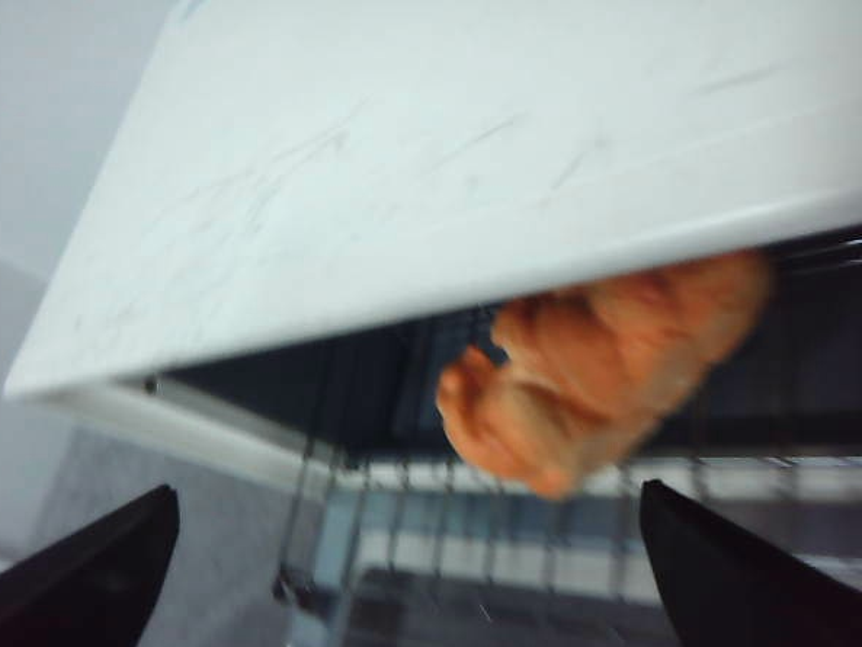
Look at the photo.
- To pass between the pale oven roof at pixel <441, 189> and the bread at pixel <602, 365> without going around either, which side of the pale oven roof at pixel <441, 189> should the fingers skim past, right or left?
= right
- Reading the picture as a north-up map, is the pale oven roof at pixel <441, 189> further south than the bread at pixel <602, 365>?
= no
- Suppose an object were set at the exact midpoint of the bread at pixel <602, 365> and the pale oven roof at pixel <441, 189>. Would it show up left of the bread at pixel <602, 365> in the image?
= yes
